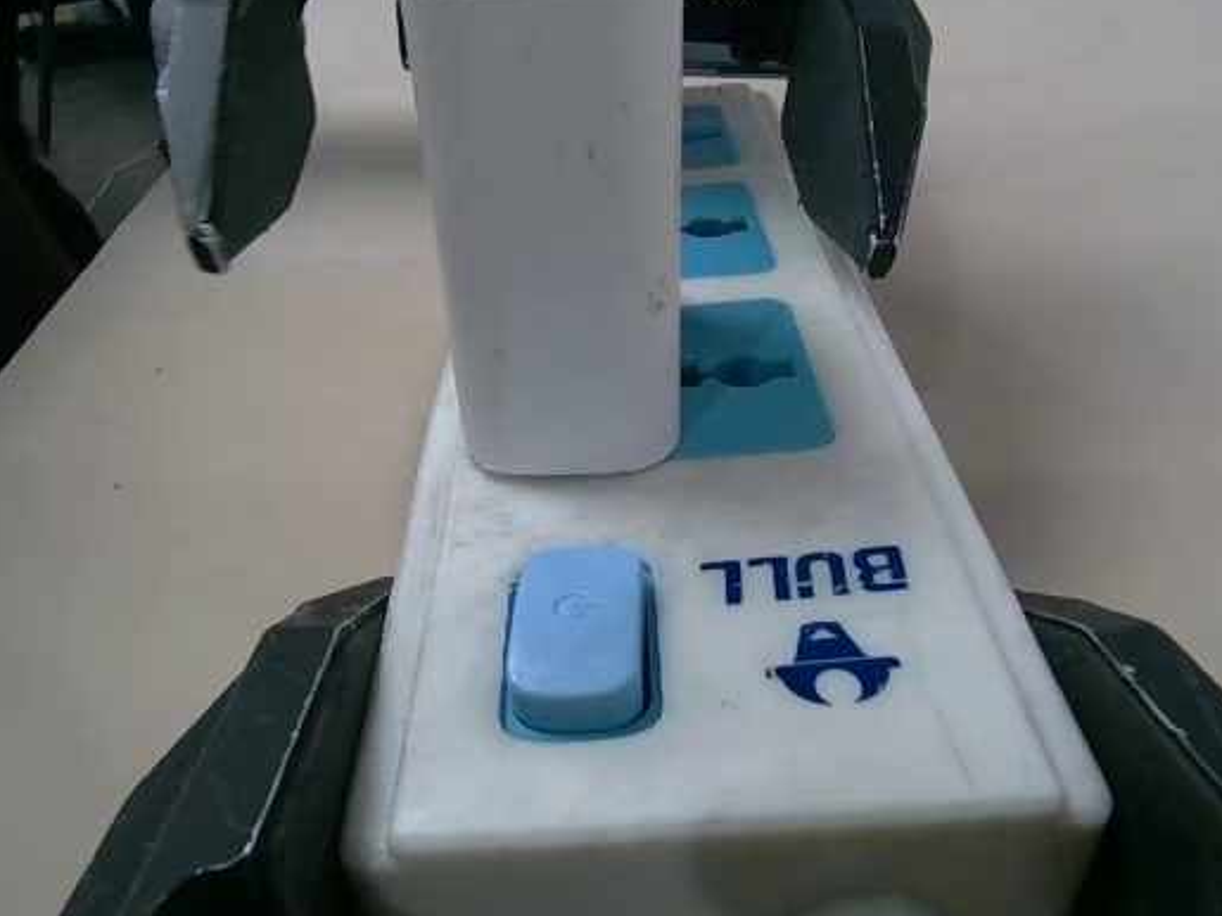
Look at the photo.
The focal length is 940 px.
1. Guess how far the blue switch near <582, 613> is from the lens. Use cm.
Close to 7.4 centimeters.
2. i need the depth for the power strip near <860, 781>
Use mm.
66 millimeters or so.
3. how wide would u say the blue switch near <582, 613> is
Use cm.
Around 1.1 centimeters, I'd say.
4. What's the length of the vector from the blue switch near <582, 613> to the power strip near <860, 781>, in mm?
They're about 24 millimeters apart.
